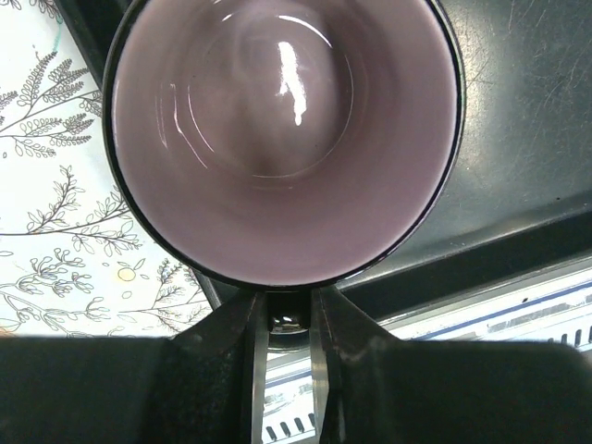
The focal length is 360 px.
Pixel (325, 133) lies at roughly 15.3cm from the camera.
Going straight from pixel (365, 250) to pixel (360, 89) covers 6.4cm.
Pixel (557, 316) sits 25.4cm from the camera.
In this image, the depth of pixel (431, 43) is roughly 9.2cm.
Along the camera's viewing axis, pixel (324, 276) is 10.6cm out.
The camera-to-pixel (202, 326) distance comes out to 8.4cm.
